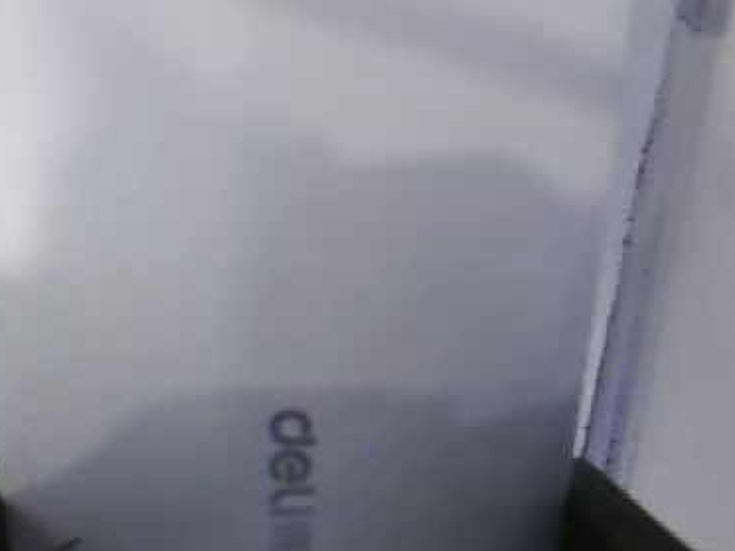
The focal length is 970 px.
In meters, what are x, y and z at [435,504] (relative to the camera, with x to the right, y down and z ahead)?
(0.007, 0.024, 0.102)

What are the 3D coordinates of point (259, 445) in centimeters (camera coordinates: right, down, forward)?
(-1.1, 1.7, 9.6)

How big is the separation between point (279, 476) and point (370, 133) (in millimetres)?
36

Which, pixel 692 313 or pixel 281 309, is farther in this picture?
pixel 692 313

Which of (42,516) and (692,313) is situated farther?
(692,313)

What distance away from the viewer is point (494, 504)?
103 mm

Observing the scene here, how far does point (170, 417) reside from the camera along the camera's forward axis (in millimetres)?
94

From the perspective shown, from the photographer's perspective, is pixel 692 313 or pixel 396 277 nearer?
pixel 396 277

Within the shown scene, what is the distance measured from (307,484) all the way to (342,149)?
3.5 centimetres

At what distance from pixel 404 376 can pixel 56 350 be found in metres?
0.034

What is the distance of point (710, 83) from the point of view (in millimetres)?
409

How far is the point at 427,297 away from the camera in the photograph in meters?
0.092

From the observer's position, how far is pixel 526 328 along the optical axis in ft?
0.312

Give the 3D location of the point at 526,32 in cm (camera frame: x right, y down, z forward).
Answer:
(1.4, -2.1, 8.6)

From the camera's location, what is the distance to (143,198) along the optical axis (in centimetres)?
8.6

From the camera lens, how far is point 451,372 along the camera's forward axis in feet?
0.314

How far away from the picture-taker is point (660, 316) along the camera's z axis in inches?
15.38

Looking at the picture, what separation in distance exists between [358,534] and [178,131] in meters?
0.046

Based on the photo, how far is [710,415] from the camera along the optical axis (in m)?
0.393

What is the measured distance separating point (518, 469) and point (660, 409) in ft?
0.992

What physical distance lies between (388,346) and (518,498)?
0.95 inches
